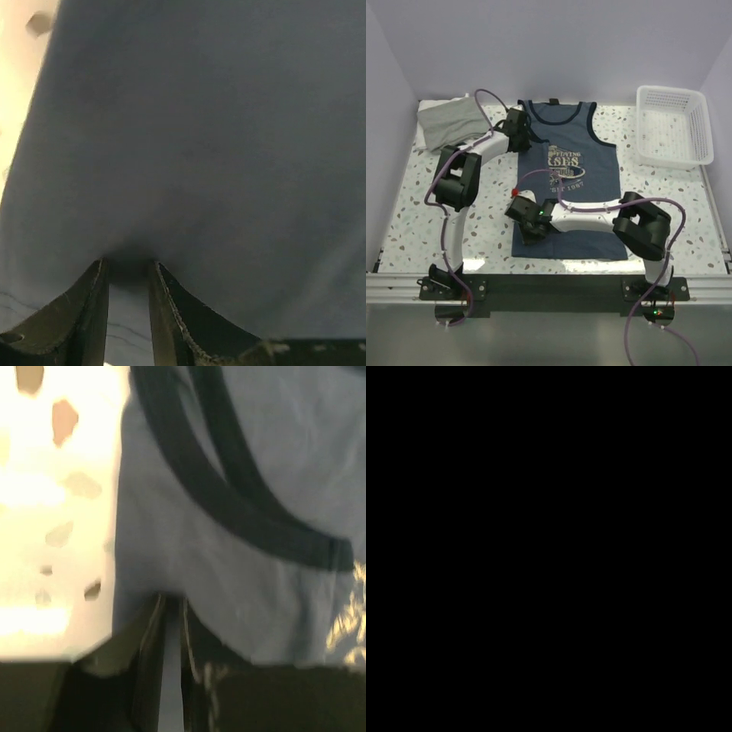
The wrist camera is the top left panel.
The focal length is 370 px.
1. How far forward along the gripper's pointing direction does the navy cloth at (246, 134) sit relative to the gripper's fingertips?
1.7 cm
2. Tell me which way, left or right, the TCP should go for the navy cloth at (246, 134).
right
